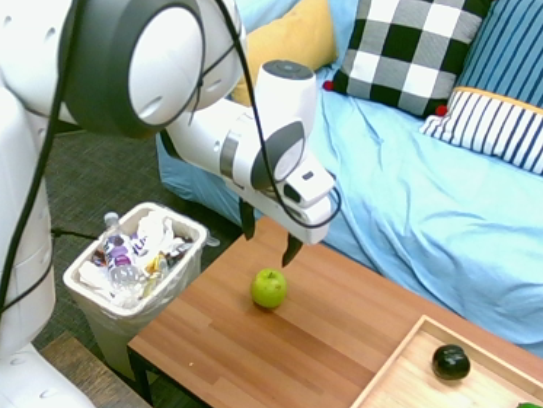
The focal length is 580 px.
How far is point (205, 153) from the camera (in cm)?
75.5
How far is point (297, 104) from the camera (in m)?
0.750
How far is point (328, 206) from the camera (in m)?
0.857
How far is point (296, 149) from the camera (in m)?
0.752
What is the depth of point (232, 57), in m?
0.517
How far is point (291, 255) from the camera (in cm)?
96.1
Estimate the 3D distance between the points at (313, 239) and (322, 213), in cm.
4.5
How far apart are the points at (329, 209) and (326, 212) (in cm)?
0.7
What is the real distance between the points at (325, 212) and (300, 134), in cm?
15.1
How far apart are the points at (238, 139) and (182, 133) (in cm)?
7.8
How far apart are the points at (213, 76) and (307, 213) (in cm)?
36.7
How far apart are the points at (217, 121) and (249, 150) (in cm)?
6.2
